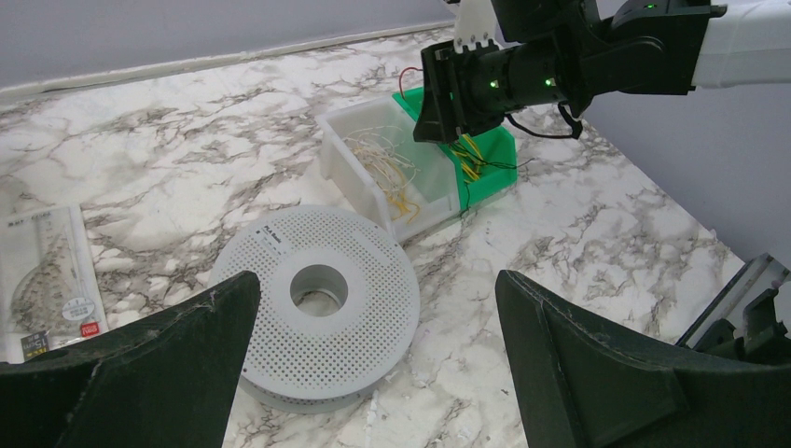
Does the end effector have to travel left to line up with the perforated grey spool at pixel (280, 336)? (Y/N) Y
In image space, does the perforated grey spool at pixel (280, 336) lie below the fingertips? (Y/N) Y
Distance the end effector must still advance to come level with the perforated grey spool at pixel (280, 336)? about 73 millimetres
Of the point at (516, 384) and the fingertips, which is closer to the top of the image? the fingertips
